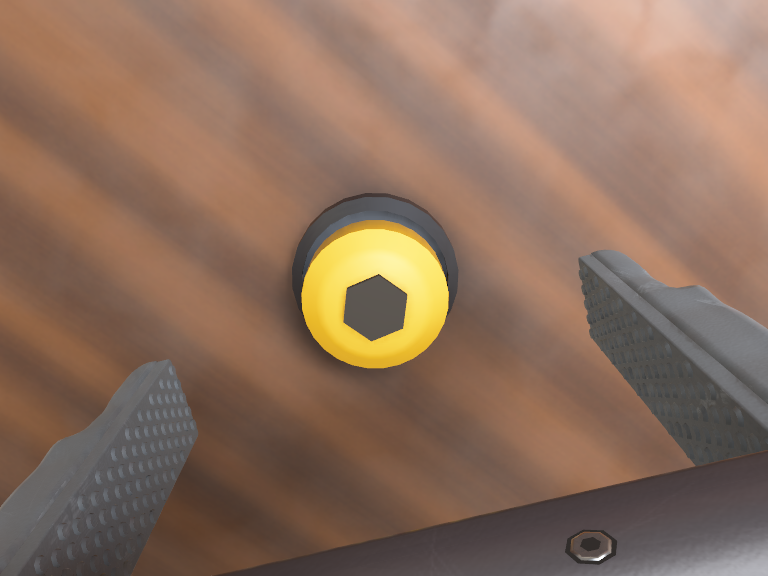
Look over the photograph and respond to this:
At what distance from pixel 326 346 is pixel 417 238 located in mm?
46

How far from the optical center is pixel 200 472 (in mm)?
279

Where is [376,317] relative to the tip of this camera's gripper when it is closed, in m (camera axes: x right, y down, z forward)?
(-0.002, -0.007, 0.032)

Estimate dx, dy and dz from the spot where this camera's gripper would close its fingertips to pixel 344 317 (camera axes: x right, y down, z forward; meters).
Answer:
(-0.012, -0.007, 0.031)

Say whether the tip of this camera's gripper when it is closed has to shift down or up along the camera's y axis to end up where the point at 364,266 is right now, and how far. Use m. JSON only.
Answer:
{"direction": "up", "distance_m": 0.023}

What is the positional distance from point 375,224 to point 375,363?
46mm

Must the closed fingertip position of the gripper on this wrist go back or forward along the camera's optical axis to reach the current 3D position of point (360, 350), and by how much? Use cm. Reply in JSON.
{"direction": "forward", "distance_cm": 3.7}

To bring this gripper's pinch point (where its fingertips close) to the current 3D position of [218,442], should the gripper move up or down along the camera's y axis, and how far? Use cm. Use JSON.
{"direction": "down", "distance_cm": 4.6}

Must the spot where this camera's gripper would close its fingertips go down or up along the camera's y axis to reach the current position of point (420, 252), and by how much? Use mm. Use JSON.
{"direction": "up", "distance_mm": 28}

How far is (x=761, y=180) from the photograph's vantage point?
0.245m

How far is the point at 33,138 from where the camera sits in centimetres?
23.8

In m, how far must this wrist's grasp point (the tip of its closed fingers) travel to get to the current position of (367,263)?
0.037

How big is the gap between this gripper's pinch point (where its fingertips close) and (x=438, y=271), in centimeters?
4.5

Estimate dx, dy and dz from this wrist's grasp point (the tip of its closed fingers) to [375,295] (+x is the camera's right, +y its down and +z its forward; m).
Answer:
(-0.002, -0.014, 0.029)

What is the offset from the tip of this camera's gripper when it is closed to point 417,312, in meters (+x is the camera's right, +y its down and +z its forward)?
(0.011, -0.008, 0.033)

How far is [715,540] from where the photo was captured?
0.202 feet

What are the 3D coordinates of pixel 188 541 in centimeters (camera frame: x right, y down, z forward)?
(-8.2, 10.7, 28.9)

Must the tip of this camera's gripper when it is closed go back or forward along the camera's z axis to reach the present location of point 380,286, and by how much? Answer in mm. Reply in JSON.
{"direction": "forward", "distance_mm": 28}

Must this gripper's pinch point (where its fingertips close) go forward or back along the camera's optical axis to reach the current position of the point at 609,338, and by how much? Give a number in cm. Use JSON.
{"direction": "back", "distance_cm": 2.1}

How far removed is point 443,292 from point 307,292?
4.4cm
